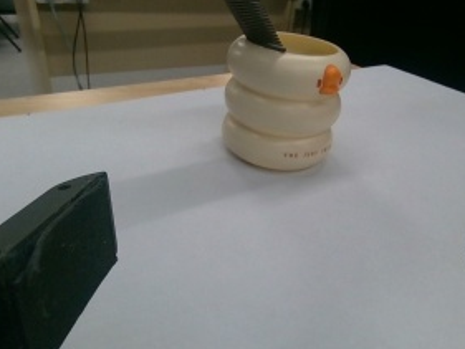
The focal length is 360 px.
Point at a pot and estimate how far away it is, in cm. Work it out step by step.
Location: (283, 111)
Endpoints: (226, 97), (340, 105)
Size in the image = √((340 - 226)² + (105 - 97)²) = 114 px
Actual size ≈ 9.5 cm
Distance = focal length × actual size / size in the image = 360 × 9.5 / 114 = 30.0 cm
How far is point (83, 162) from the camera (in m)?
0.295
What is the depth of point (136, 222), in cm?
24.4
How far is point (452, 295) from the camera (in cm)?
22.0
